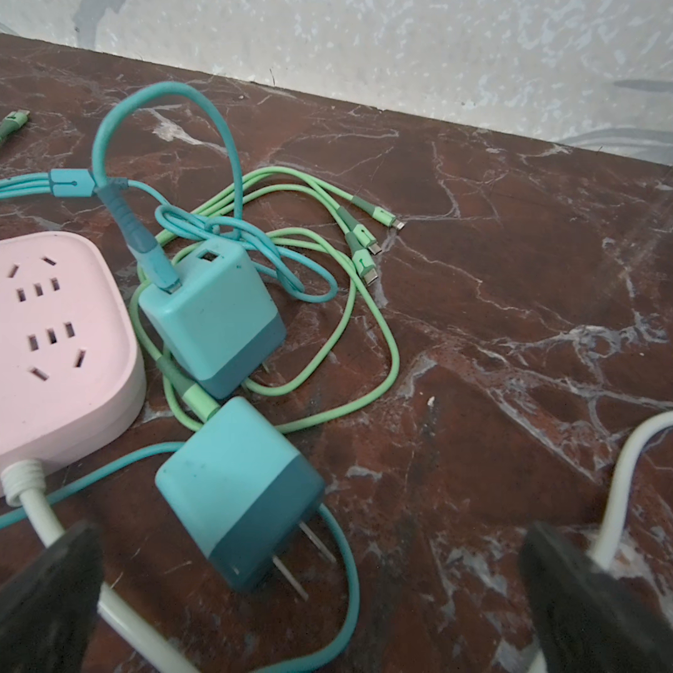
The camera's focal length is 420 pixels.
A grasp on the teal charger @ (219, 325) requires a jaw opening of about 4.2 cm.
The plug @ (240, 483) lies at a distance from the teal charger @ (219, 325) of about 5.2 cm.
